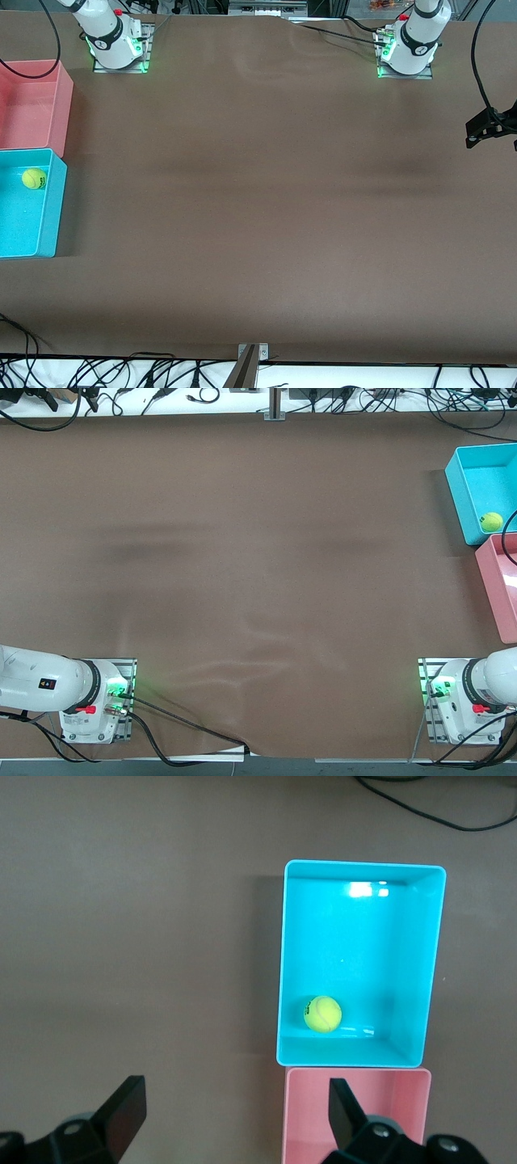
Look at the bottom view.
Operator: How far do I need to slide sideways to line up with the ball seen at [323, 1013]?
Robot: Roughly 12.1 centimeters right for the ball seen at [323, 1013].
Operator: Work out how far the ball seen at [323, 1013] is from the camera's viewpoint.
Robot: I'd say 52.2 centimeters.
